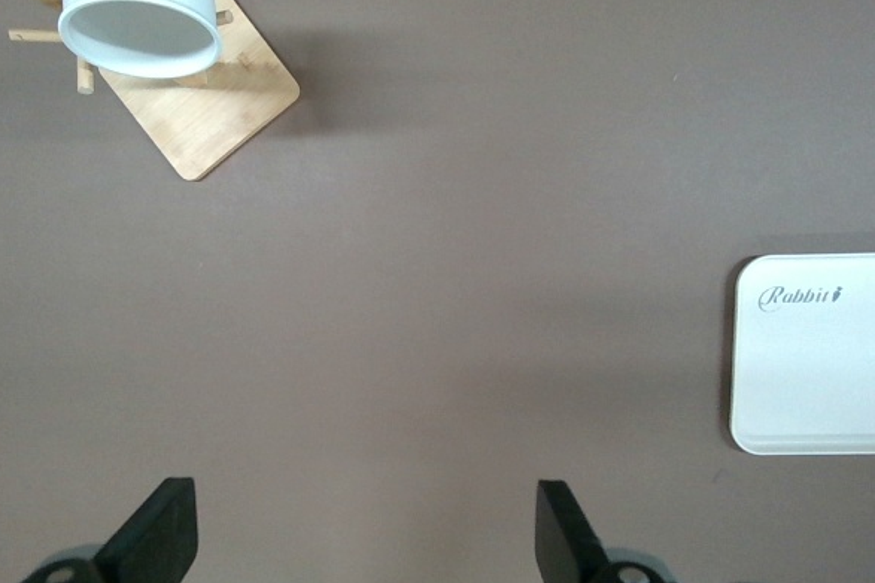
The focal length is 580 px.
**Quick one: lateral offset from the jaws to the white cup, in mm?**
156 to the left

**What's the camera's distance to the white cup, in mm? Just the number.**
360

